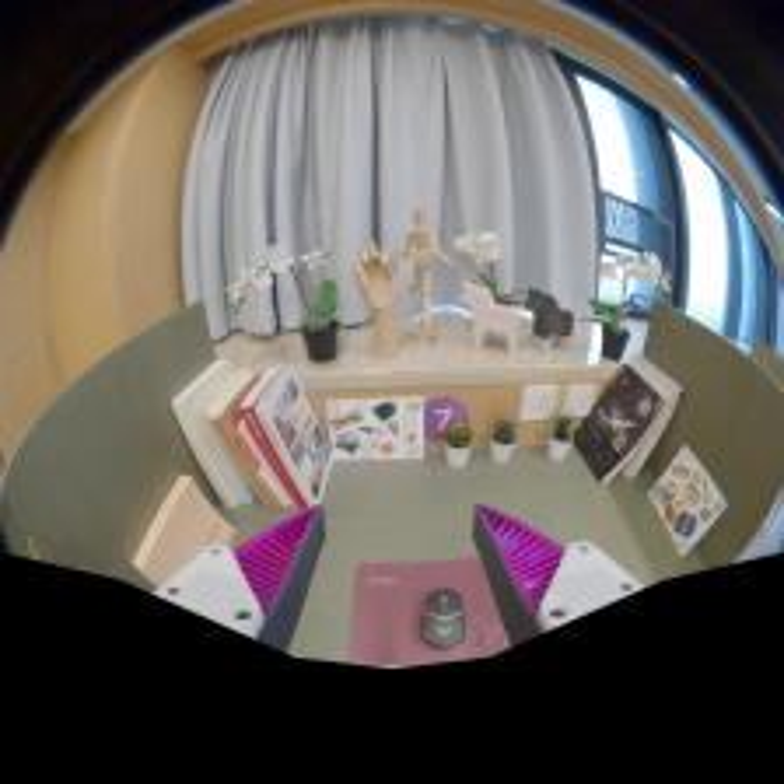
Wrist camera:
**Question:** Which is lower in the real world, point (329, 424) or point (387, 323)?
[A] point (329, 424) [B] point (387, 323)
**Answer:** [A] point (329, 424)

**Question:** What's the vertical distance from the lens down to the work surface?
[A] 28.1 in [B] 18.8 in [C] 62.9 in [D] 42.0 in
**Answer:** [B] 18.8 in

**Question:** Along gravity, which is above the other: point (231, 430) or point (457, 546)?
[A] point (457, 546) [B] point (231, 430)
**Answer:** [B] point (231, 430)

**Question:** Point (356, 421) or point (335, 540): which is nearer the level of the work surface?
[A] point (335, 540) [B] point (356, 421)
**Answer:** [A] point (335, 540)

